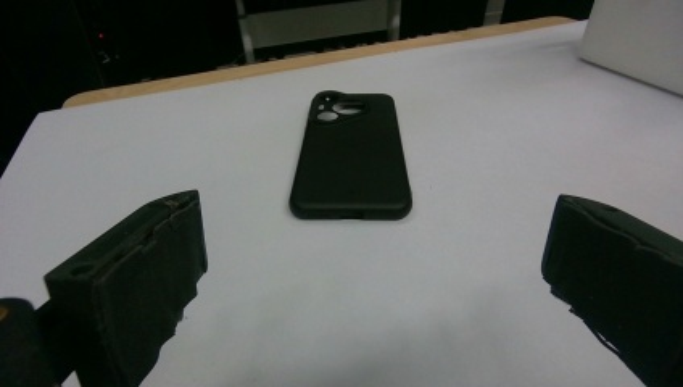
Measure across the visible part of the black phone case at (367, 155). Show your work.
Physical size: about 7.5 cm
Opposite edges: (301, 154), (404, 156)
Apparent size = sqrt((404 - 301)^2 + (156 - 154)^2) = 103 px
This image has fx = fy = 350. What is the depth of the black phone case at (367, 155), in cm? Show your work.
Depth = focal length * physical size / apparent size = 350 * 7.5 / 103 = 25.5 cm
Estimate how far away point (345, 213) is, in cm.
21.7
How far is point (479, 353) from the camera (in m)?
0.154
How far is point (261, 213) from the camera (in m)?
0.226
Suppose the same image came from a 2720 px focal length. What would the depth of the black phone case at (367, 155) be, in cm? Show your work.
Depth = focal length * physical size / apparent size = 2720 * 7.5 / 103 = 198.1 cm
